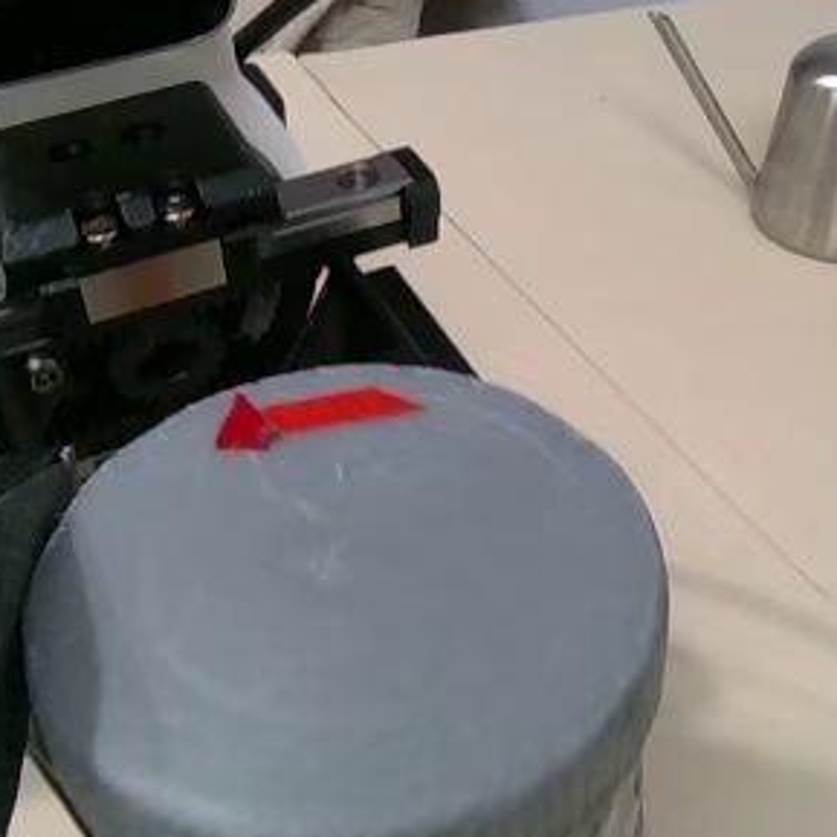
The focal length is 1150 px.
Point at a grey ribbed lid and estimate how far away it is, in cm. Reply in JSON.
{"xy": [346, 667], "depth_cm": 7.9}
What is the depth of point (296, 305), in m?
0.16
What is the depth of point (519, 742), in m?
0.07
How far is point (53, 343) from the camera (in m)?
0.14
